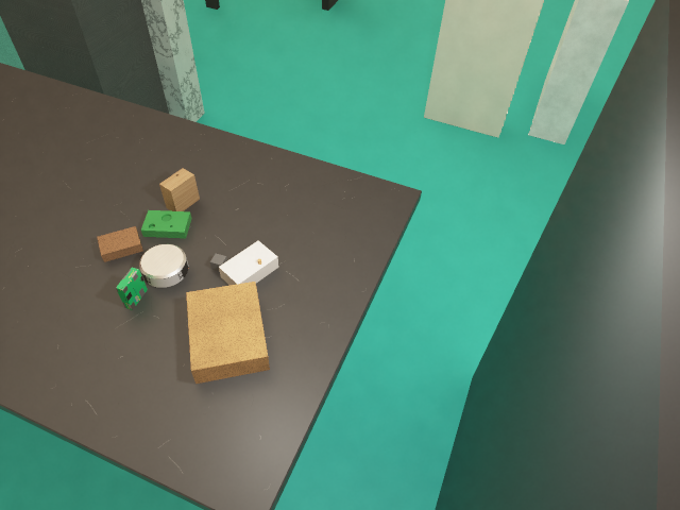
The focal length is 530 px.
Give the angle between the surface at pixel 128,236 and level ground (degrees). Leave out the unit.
0
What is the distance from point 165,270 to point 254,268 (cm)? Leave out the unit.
16.2
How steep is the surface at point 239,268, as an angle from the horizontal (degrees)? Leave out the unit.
0
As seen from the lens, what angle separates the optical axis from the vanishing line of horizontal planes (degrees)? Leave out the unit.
50
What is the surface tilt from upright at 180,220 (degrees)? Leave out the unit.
89
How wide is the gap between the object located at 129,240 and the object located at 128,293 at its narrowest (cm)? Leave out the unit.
8.7
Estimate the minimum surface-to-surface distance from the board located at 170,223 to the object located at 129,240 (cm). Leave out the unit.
0.7
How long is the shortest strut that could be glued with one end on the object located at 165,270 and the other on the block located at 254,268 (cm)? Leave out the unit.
6.4
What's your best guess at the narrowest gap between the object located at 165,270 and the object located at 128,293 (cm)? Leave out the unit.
0.9
